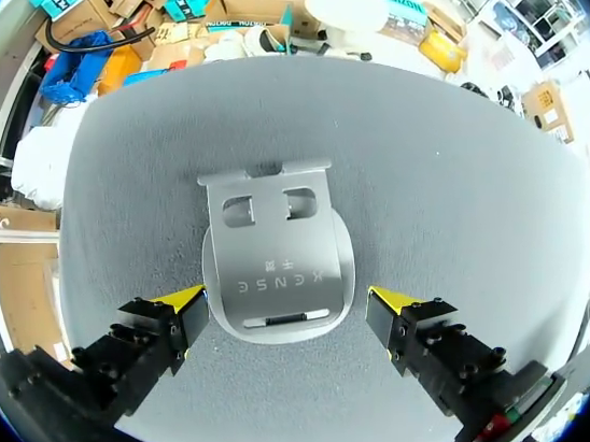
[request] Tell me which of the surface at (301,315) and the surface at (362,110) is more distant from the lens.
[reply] the surface at (362,110)
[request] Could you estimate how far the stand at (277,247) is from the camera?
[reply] 10.3 cm
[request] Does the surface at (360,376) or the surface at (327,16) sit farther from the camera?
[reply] the surface at (327,16)
